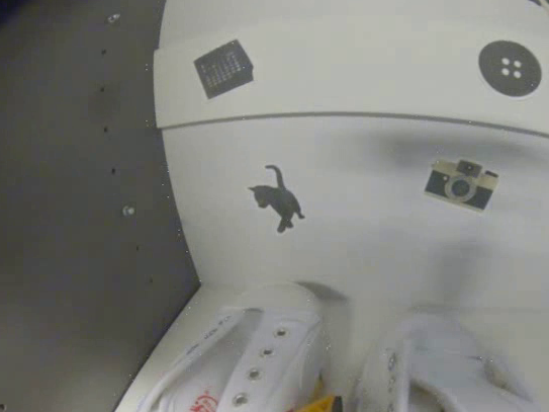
the surface at x=301, y=263 distance to camera - 9.8 inches
depth to the surface at x=279, y=241 - 9.7 inches
camera range to the surface at x=336, y=325 - 9.0 inches
the surface at x=261, y=91 distance to camera - 8.1 inches
d_depth(the surface at x=211, y=161, the surface at x=96, y=335) - 2.5 inches
depth to the surface at x=352, y=80 - 7.2 inches
